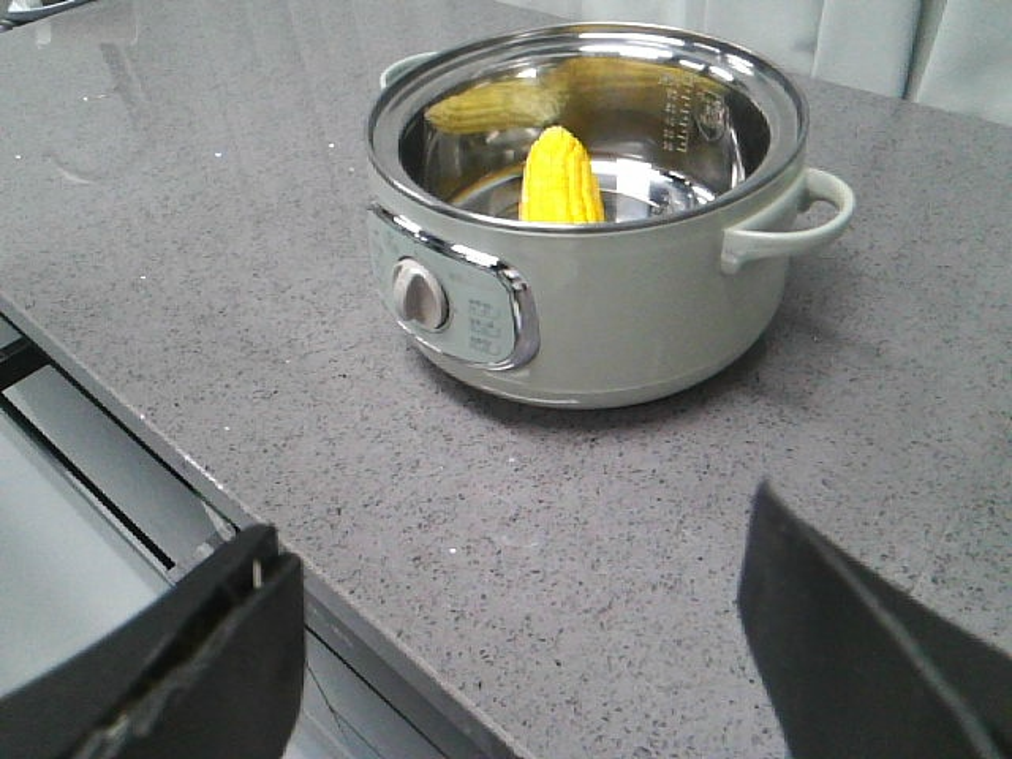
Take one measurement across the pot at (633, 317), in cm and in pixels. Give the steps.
Actual size ~ 24.1 cm
Opposite edges: (371, 252), (833, 175)
Size in the image = sqrt((833 - 371)**2 + (252 - 175)**2) = 468 px
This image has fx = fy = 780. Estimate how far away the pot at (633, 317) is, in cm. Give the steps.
Distance = focal length * actual size / size in the image = 780 * 24.1 / 468 = 40.2 cm
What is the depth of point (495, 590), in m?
0.37
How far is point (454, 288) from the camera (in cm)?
38.2
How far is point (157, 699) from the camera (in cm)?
7.5
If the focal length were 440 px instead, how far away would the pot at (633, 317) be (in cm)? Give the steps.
Distance = focal length * actual size / size in the image = 440 * 24.1 / 468 = 22.7 cm
